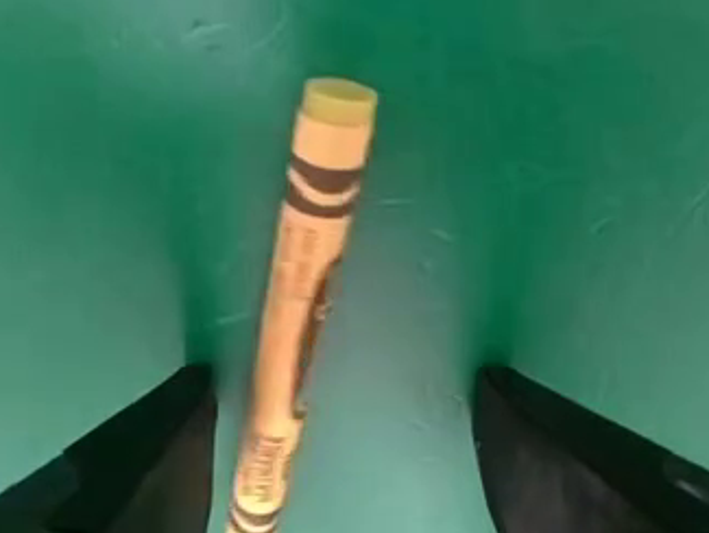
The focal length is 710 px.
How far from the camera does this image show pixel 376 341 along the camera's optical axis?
105 millimetres

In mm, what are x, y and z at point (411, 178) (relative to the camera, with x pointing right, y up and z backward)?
(7, 11, -93)

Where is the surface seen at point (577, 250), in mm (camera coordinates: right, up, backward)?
(30, 2, -99)

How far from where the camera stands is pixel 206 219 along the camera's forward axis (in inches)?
3.72

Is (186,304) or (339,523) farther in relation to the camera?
(339,523)

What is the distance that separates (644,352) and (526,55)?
0.048 m

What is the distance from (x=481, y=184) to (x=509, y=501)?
0.041 m

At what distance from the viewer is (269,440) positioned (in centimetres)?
11.0

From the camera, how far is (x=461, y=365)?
10.7 centimetres

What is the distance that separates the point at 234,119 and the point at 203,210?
14 mm

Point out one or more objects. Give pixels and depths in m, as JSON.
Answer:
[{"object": "single yellow-orange crayon", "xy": [295, 335], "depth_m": 0.101}]

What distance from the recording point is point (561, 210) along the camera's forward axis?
9.6 cm

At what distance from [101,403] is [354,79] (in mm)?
65

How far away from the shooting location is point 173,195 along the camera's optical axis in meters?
0.092

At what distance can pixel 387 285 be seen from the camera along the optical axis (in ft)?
0.328

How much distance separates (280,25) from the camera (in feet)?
0.268
